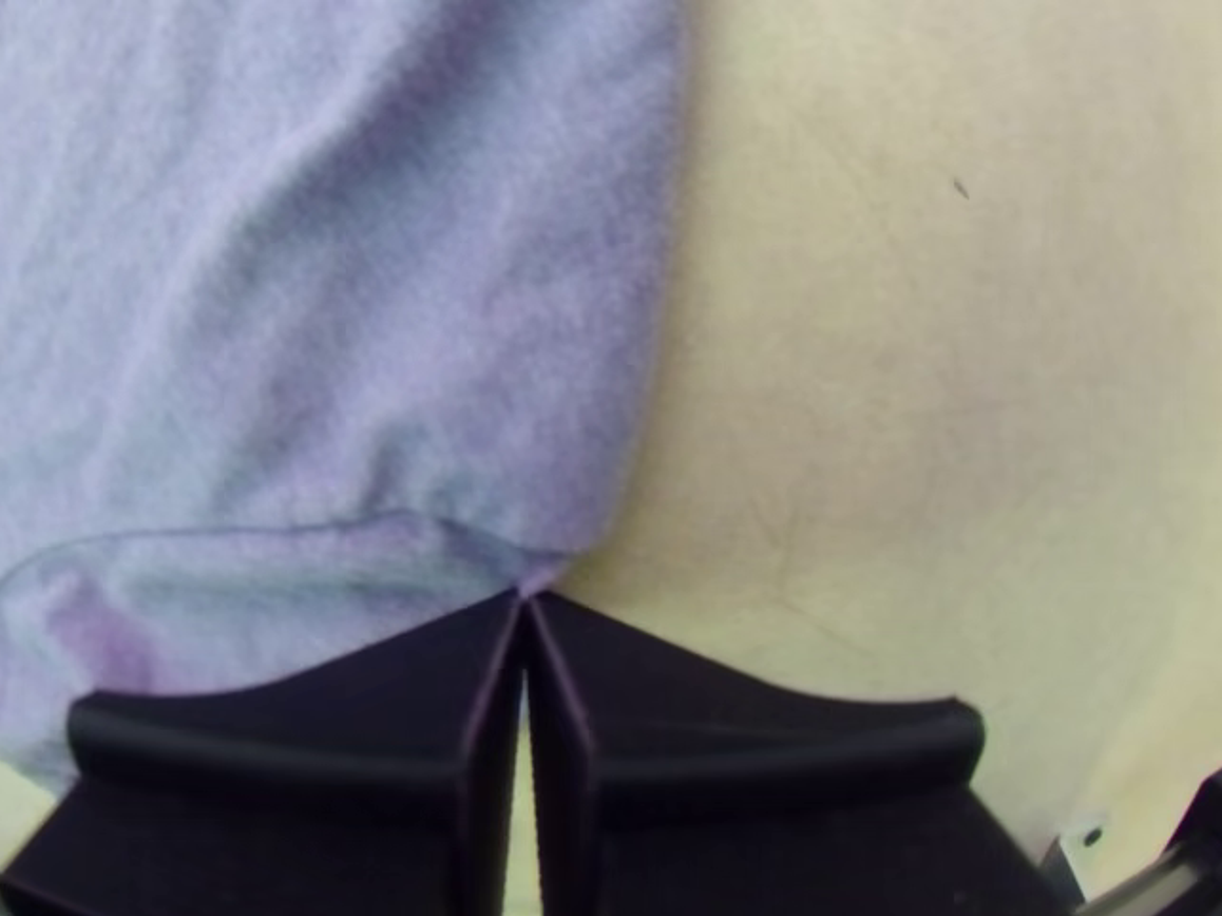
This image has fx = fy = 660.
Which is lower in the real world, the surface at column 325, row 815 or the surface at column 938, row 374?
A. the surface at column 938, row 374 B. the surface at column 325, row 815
A.
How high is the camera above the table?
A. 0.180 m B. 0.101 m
B.
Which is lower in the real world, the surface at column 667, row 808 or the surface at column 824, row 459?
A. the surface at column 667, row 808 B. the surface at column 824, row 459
B.
